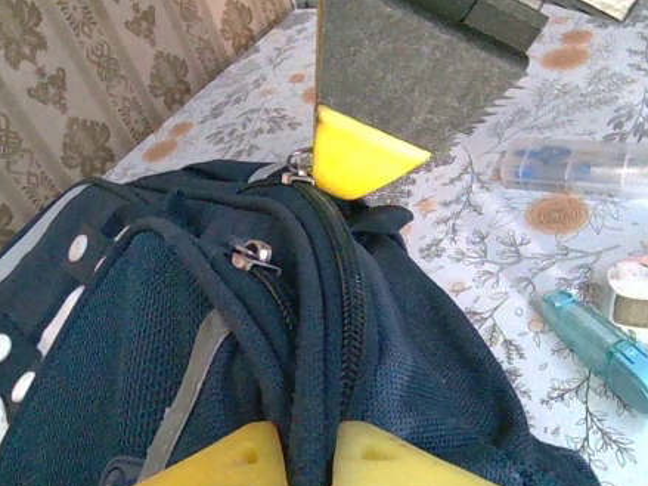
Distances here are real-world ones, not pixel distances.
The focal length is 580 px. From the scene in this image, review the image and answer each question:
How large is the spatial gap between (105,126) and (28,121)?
89 mm

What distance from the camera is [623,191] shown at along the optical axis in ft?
1.254

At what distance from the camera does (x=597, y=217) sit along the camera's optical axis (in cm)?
38.3

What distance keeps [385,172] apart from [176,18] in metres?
0.609

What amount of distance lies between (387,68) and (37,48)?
524 millimetres

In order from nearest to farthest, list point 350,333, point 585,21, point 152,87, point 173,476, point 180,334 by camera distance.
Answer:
1. point 173,476
2. point 350,333
3. point 180,334
4. point 585,21
5. point 152,87

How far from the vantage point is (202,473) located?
7.5 cm

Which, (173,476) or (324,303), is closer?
(173,476)

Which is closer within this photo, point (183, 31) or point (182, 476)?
point (182, 476)

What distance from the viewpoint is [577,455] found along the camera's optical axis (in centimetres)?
26.0

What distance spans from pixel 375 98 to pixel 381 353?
0.231 feet

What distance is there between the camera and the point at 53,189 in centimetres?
59.0

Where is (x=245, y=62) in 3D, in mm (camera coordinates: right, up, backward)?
(-100, 228, -727)

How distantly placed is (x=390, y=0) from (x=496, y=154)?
1.118 ft

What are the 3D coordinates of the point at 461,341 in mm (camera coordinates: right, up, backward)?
(35, -26, -151)

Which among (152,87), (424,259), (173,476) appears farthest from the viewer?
(152,87)

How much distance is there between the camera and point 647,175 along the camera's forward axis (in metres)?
0.374

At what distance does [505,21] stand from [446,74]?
1.9 cm

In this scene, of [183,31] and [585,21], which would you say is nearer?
[585,21]

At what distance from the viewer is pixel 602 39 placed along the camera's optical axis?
0.546 metres

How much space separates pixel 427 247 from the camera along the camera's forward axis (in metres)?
0.403

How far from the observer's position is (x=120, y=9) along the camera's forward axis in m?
0.619

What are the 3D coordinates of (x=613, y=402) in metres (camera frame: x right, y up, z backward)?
(0.143, -0.079, -0.289)
